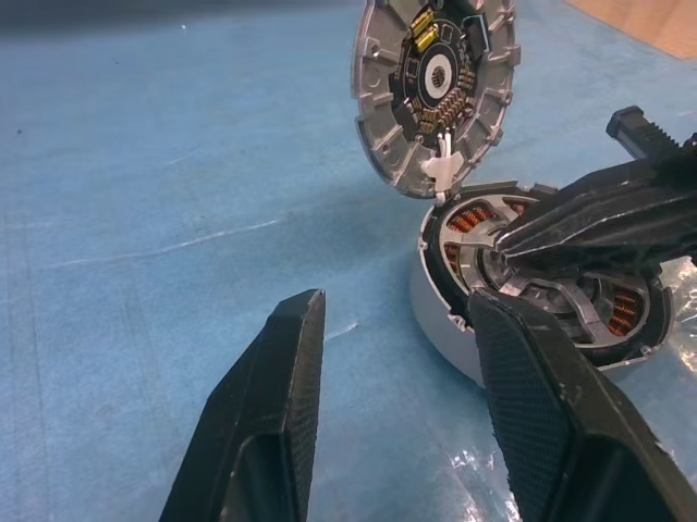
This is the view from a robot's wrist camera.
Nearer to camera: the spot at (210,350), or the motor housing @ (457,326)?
The motor housing @ (457,326)

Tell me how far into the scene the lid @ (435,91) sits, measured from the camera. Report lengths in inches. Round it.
Roughly 6 inches

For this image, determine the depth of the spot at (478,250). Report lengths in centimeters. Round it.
Roughly 16 centimeters

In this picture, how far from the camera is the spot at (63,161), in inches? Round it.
Roughly 9 inches

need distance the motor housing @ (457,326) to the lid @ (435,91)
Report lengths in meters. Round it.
Roughly 0.09 meters

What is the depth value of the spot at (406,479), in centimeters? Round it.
Roughly 14 centimeters

